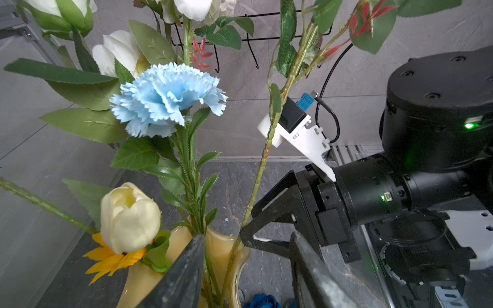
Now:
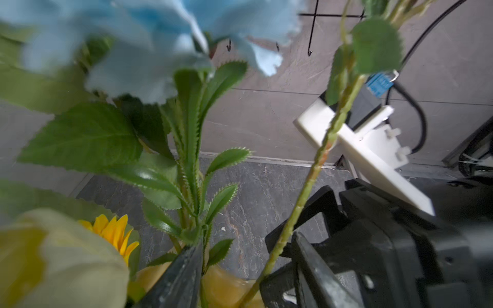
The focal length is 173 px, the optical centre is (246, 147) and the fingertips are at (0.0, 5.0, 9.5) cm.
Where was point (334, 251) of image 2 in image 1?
[276, 203]
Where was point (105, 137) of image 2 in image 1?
[141, 152]
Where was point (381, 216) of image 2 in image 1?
[304, 181]
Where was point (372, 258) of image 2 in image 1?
[293, 203]
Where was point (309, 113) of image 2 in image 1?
[264, 123]
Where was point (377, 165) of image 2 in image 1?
[304, 152]
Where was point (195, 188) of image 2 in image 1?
[191, 177]
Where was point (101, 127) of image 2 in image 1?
[139, 148]
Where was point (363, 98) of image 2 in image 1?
[294, 111]
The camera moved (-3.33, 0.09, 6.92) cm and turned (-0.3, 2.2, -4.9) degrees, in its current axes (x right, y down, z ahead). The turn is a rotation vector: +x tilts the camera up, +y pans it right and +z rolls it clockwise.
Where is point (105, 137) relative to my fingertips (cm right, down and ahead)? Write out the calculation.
Same point in image 1: (141, 152)
Lens distortion: small
Without the rotation = (141, 152) rotated by (0.3, -2.2, 4.9) degrees = (132, 142)
Parallax in x = 132 - 105 = 27 px
Pixels from centre = 132 - 246 = -114 px
Depth = (focal length × move right - pixels from centre × move ahead) / parallax = (173 × (-3.33) - (-114) × 6.92) / 27 = (-576.09 - (-788.88)) / 27 = 212.79 / 27 = 7.9 cm
Right of the camera = (x - centre x) × depth / focal length = (105 - 246) × 7.9 / 173 = -6.4 cm
Down from the camera = (y - centre y) × depth / focal length = (137 - 147) × 7.9 / 173 = -0.5 cm
Offset = (right, down, depth) - fingertips = (-6.4, -0.5, 7.9) - (0.0, 5.0, 9.5) = (-6.4, -5.5, -1.6) cm
Would closing now pinch that exact spot? no
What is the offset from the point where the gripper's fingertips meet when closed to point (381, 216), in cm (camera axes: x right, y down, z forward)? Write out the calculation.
Same point in image 1: (304, 181)
Lens distortion: small
Without the rotation = (304, 181) rotated by (0.3, -2.2, 4.9) degrees = (294, 184)
Parallax in x = 294 - 381 = -87 px
Pixels from centre = 294 - 246 = 48 px
Depth = (focal length × move right - pixels from centre × move ahead) / parallax = (173 × (-3.33) - 48 × 6.92) / (-87) = (-576.09 - 332.16) / (-87) = -908.25 / (-87) = 10.4 cm
Right of the camera ≈ 8.2 cm
Down from the camera ≈ 3.9 cm
Offset = (right, down, depth) - fingertips = (8.2, 3.9, 10.4) - (0.0, 5.0, 9.5) = (8.2, -1.1, 0.9) cm
Would closing now pinch that exact spot? no
